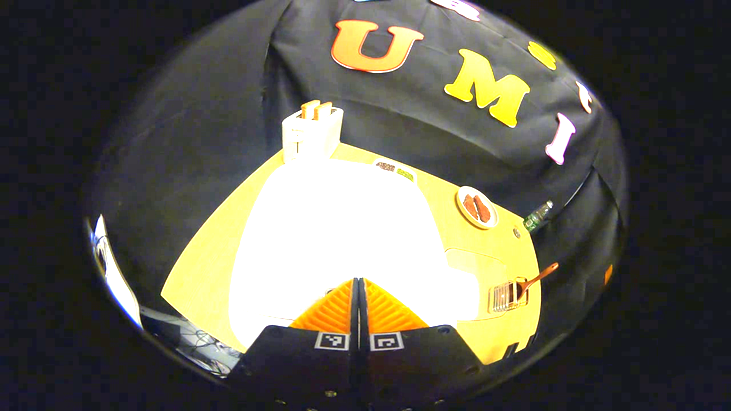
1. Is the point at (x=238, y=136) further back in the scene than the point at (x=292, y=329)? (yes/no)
Yes.
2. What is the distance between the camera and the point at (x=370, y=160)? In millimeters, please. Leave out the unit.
603
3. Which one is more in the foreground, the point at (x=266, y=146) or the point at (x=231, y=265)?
point at (x=231, y=265)
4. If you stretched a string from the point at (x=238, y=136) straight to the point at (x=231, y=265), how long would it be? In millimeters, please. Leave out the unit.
599
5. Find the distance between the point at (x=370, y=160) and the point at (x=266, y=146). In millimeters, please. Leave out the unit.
508
